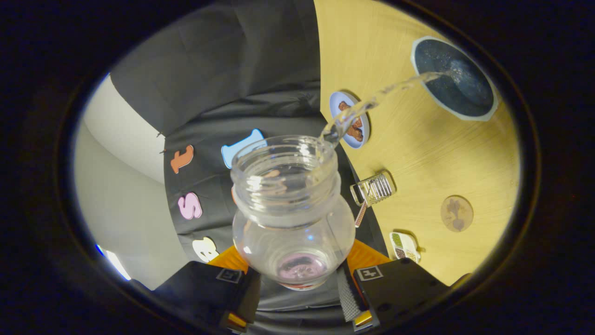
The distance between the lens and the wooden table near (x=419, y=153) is 8.7 inches.
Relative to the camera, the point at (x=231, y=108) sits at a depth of 34.9 inches.
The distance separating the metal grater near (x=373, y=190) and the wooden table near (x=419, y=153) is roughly 6.4 inches.
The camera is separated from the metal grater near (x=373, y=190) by 13.7 inches.
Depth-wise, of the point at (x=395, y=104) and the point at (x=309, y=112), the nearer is the point at (x=395, y=104).
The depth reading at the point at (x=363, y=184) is 14.4 inches.
